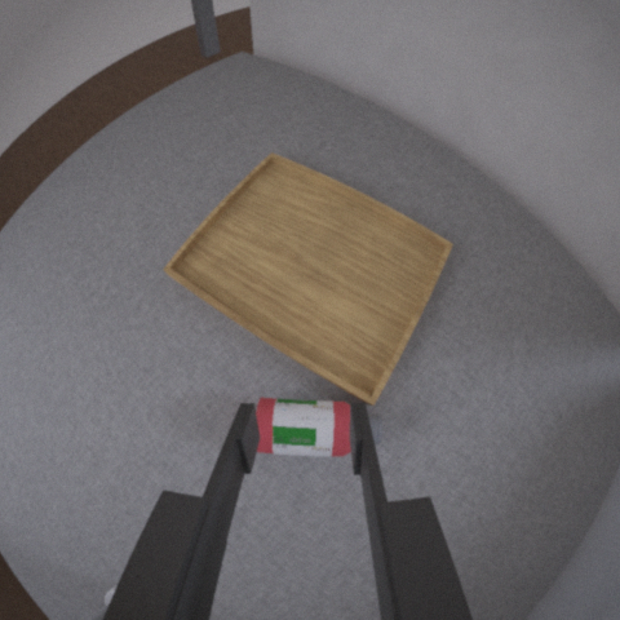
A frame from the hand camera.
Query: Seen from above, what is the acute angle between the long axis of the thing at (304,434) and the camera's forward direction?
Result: 88°
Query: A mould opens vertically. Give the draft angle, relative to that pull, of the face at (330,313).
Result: 90°
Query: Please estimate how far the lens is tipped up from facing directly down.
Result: 18°
